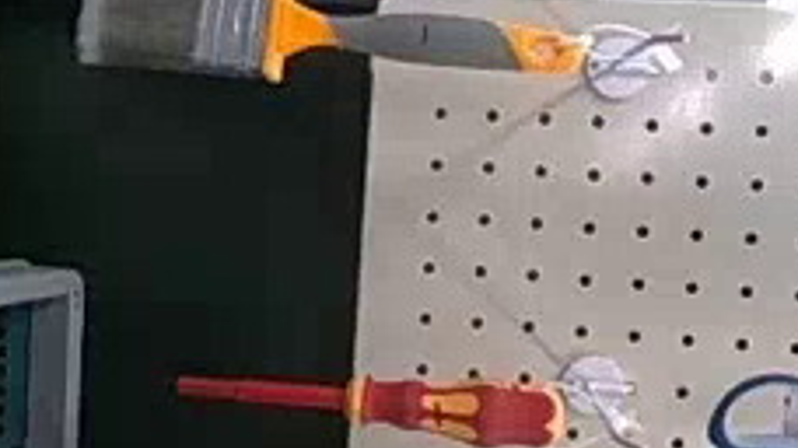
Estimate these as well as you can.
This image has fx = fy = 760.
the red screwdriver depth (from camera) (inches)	13.7
